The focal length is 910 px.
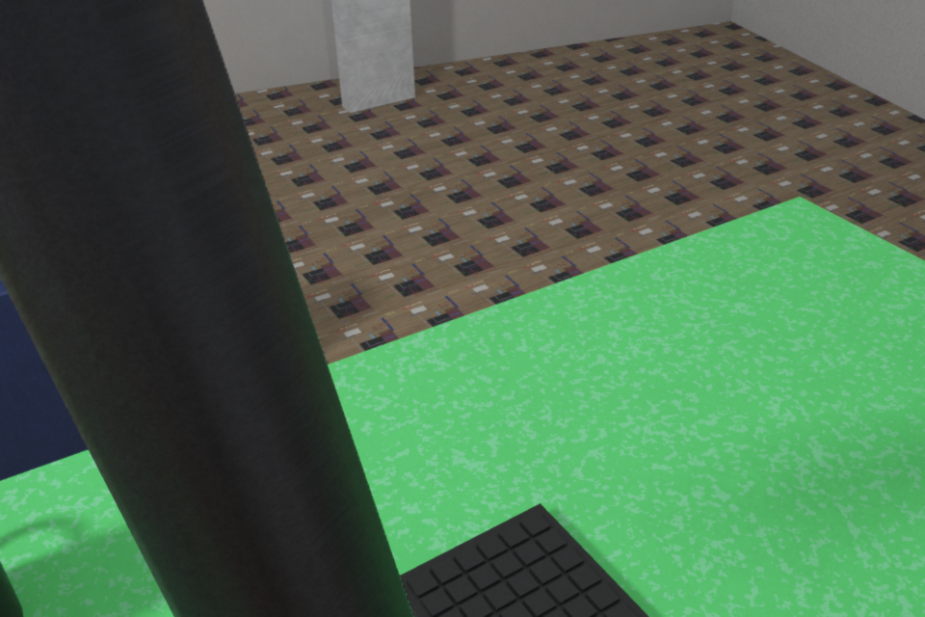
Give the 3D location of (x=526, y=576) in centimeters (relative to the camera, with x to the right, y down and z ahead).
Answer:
(4.4, 18.4, 62.3)

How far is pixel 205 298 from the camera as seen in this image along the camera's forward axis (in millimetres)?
180

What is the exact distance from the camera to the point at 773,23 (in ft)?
12.08

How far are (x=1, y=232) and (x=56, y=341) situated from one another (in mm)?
24

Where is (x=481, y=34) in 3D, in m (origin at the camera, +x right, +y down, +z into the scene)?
(0.074, -1.081, 3.590)

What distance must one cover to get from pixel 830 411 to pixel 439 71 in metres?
2.95

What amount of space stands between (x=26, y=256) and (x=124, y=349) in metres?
0.03

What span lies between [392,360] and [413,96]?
258.0 centimetres

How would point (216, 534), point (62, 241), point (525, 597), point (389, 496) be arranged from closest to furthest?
point (62, 241) → point (216, 534) → point (525, 597) → point (389, 496)

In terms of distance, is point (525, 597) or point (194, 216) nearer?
point (194, 216)

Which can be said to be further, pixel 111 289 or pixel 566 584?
pixel 566 584

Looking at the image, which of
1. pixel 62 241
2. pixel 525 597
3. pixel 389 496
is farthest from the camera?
pixel 389 496

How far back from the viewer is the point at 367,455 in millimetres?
748

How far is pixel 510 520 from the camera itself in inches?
26.34

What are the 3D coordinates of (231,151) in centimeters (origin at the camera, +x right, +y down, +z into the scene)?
(-4.6, -3.1, 18.2)

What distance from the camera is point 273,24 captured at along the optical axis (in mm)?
3301

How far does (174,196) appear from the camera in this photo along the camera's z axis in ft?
0.56

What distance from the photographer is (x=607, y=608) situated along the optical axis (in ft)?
1.98

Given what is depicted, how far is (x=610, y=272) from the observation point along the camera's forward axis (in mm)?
968

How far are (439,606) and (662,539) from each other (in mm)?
176

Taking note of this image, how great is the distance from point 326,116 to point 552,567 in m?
2.75

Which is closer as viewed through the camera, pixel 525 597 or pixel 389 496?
pixel 525 597

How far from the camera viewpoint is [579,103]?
10.595ft
